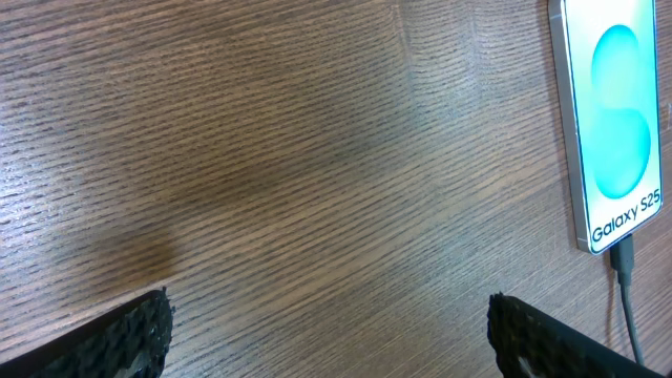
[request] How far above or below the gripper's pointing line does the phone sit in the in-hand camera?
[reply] Moving 7 cm up aligns it.
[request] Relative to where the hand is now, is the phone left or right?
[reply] For the phone, it's right.
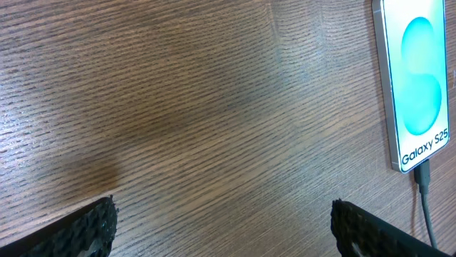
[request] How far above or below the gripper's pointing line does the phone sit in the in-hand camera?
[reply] Moving 7 cm up aligns it.
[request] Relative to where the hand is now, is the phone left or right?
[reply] For the phone, it's right.
